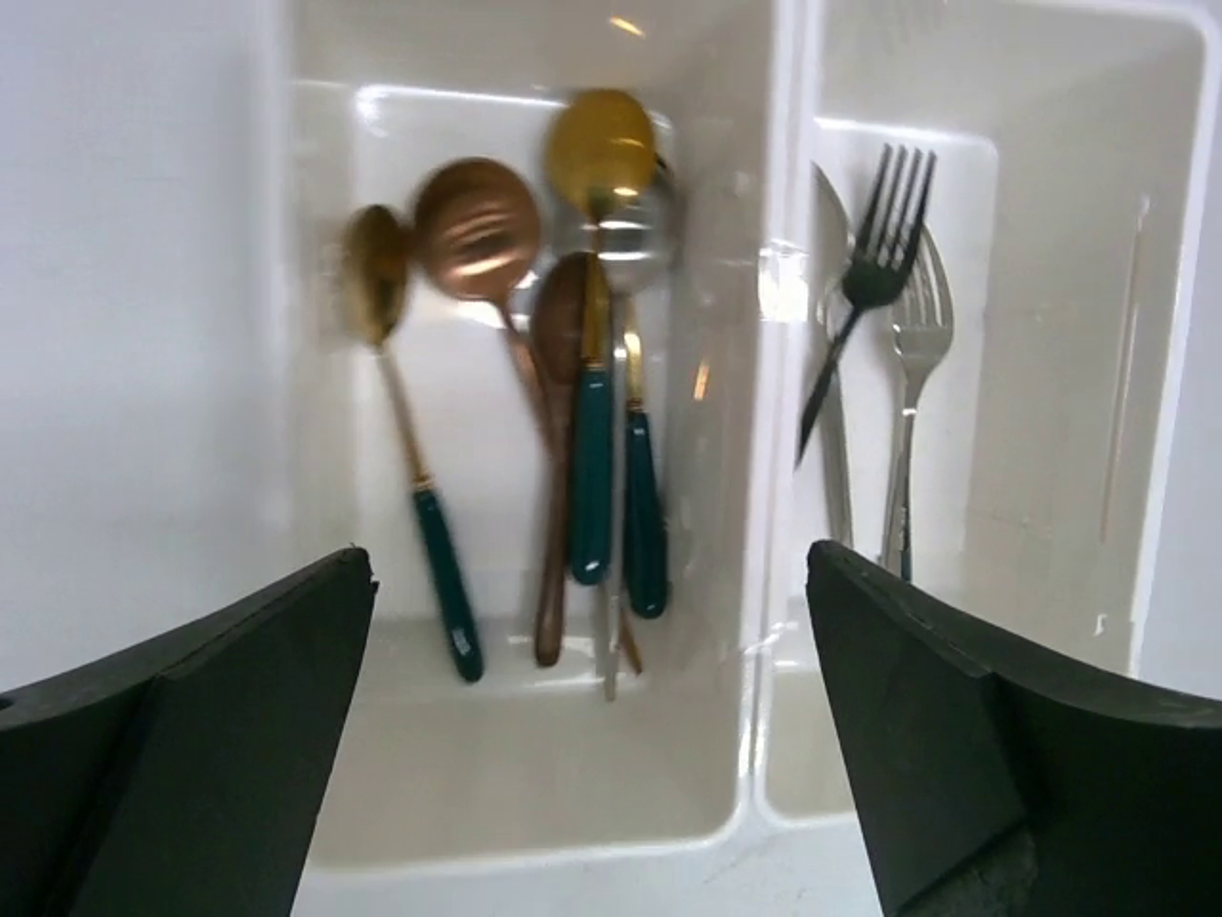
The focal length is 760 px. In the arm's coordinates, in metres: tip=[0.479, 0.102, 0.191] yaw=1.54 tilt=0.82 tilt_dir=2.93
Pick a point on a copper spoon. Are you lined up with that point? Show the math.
Copper spoon: pixel (478, 214)
Going straight down, the gripper lands at: (529, 484)
Error right in the image ≈ -0.018 m
Error up in the image ≈ 0.097 m
Image right, in the arm's axes = (cos(yaw), sin(yaw)) = (cos(1.54), sin(1.54)) = (0.031, 1.000)
Image up, in the arm's axes = (-sin(yaw), cos(yaw)) = (-1.000, 0.031)
Move = error right · image right + error up · image up = -0.018 · (0.031, 1.000) + 0.097 · (-1.000, 0.031) = (-0.098, -0.015) m
New position = tip + move = (0.479, 0.102) + (-0.098, -0.015) = (0.381, 0.087) m
Distance to move = √((-0.098)² + (-0.015)²) = 0.099 m
Lined up (within 0.02 m)? 0.099 ≥ 0.02, so no
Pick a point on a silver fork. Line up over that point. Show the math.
Silver fork: pixel (923, 316)
Going straight down, the gripper lands at: (529, 484)
Error right in the image ≈ 0.167 m
Error up in the image ≈ 0.068 m
Image right, in the arm's axes = (cos(yaw), sin(yaw)) = (cos(1.54), sin(1.54)) = (0.031, 1.000)
Image up, in the arm's axes = (-sin(yaw), cos(yaw)) = (-1.000, 0.031)
Move = error right · image right + error up · image up = 0.167 · (0.031, 1.000) + 0.068 · (-1.000, 0.031) = (-0.063, 0.169) m
New position = tip + move = (0.479, 0.102) + (-0.063, 0.169) = (0.416, 0.271) m
Distance to move = √((-0.063)² + 0.169²) = 0.180 m
Lined up already (within 0.02 m)? 0.180 ≥ 0.02, so no
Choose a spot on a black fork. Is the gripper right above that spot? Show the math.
Black fork: pixel (888, 234)
Going straight down, the gripper lands at: (529, 484)
Error right in the image ≈ 0.145 m
Error up in the image ≈ 0.100 m
Image right, in the arm's axes = (cos(yaw), sin(yaw)) = (cos(1.54), sin(1.54)) = (0.031, 1.000)
Image up, in the arm's axes = (-sin(yaw), cos(yaw)) = (-1.000, 0.031)
Move = error right · image right + error up · image up = 0.145 · (0.031, 1.000) + 0.100 · (-1.000, 0.031) = (-0.096, 0.148) m
New position = tip + move = (0.479, 0.102) + (-0.096, 0.148) = (0.383, 0.250) m
Distance to move = √((-0.096)² + 0.148²) = 0.176 m
Lined up (within 0.02 m)? 0.176 ≥ 0.02, so no
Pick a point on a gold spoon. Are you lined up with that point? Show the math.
Gold spoon: pixel (375, 237)
Going straight down, the gripper lands at: (529, 484)
Error right in the image ≈ -0.053 m
Error up in the image ≈ 0.089 m
Image right, in the arm's axes = (cos(yaw), sin(yaw)) = (cos(1.54), sin(1.54)) = (0.031, 1.000)
Image up, in the arm's axes = (-sin(yaw), cos(yaw)) = (-1.000, 0.031)
Move = error right · image right + error up · image up = -0.053 · (0.031, 1.000) + 0.089 · (-1.000, 0.031) = (-0.091, -0.050) m
New position = tip + move = (0.479, 0.102) + (-0.091, -0.050) = (0.388, 0.052) m
Distance to move = √((-0.091)² + (-0.050)²) = 0.104 m
Lined up (within 0.02 m)? 0.104 ≥ 0.02, so no
